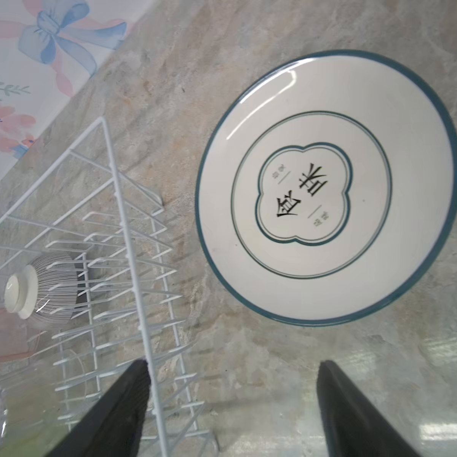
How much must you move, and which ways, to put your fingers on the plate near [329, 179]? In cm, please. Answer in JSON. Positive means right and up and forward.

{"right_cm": 8.4, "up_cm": 2.4, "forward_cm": 14.8}

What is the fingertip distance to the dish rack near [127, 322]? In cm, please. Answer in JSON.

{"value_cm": 30.5}

